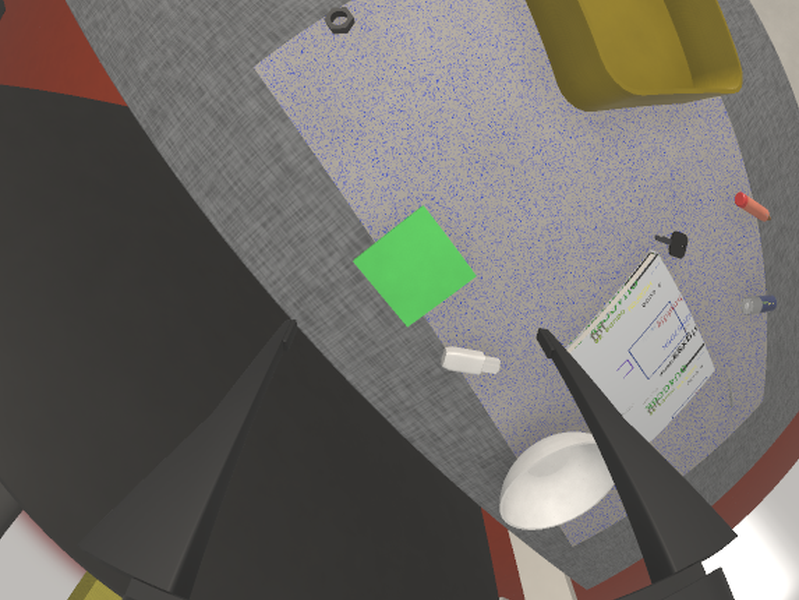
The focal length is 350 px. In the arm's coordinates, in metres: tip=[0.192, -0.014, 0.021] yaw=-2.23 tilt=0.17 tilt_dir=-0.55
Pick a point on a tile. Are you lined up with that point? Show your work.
Tile: at (414, 267)
Going straight down, the gripper lands at: (411, 271)
Error right in the picture ≈ 0.003 m
Error up in the picture ≈ 0.003 m
Picture right, in the arm's axes = (cos(yaw), sin(yaw)) = (cos(-2.23), sin(-2.23)) = (-0.612, -0.790)
Picture up, in the arm's axes = (-sin(yaw), cos(yaw)) = (0.790, -0.612)
Move = error right * picture right + error up * picture up = 0.003 * (-0.612, -0.790) + 0.003 * (0.790, -0.612) = (0.001, -0.004) m
New position = tip + move = (0.192, -0.014) + (0.001, -0.004) = (0.193, -0.018) m
Length of the move = sqrt(0.001^2 + (-0.004)^2) = 0.004 m
Lined up (within 0.02 m)? 0.004 < 0.02, so yes
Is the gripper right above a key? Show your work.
Key: at (675, 243)
Going straight down, the gripper lands at: (411, 271)
Error right in the picture ≈ 0.249 m
Error up in the picture ≈ 0.038 m
Picture right, in the arm's axes = (cos(yaw), sin(yaw)) = (cos(-2.23), sin(-2.23)) = (-0.612, -0.790)
Picture up, in the arm's axes = (-sin(yaw), cos(yaw)) = (0.790, -0.612)
Move = error right * picture right + error up * picture up = 0.249 * (-0.612, -0.790) + 0.038 * (0.790, -0.612) = (-0.122, -0.220) m
New position = tip + move = (0.192, -0.014) + (-0.122, -0.220) = (0.070, -0.234) m
Length of the move = sqrt((-0.122)^2 + (-0.220)^2) = 0.252 m
Lined up (within 0.02 m)? 0.252 >= 0.02, so no
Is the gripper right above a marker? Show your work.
Marker: at (752, 207)
Going straight down, the gripper lands at: (411, 271)
Error right in the picture ≈ 0.366 m
Error up in the picture ≈ 0.090 m
Picture right, in the arm's axes = (cos(yaw), sin(yaw)) = (cos(-2.23), sin(-2.23)) = (-0.612, -0.790)
Picture up, in the arm's axes = (-sin(yaw), cos(yaw)) = (0.790, -0.612)
Move = error right * picture right + error up * picture up = 0.366 * (-0.612, -0.790) + 0.090 * (0.790, -0.612) = (-0.153, -0.344) m
New position = tip + move = (0.192, -0.014) + (-0.153, -0.344) = (0.039, -0.358) m
Length of the move = sqrt((-0.153)^2 + (-0.344)^2) = 0.376 m
Lined up (within 0.02 m)? 0.376 >= 0.02, so no
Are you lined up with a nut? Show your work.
Nut: at (335, 16)
Going straight down, the gripper lands at: (411, 271)
Error right in the picture ≈ -0.063 m
Error up in the picture ≈ 0.196 m
Picture right, in the arm's axes = (cos(yaw), sin(yaw)) = (cos(-2.23), sin(-2.23)) = (-0.612, -0.790)
Picture up, in the arm's axes = (-sin(yaw), cos(yaw)) = (0.790, -0.612)
Move = error right * picture right + error up * picture up = -0.063 * (-0.612, -0.790) + 0.196 * (0.790, -0.612) = (0.193, -0.070) m
New position = tip + move = (0.192, -0.014) + (0.193, -0.070) = (0.385, -0.084) m
Length of the move = sqrt(0.193^2 + (-0.070)^2) = 0.205 m
Lined up (within 0.02 m)? 0.205 >= 0.02, so no
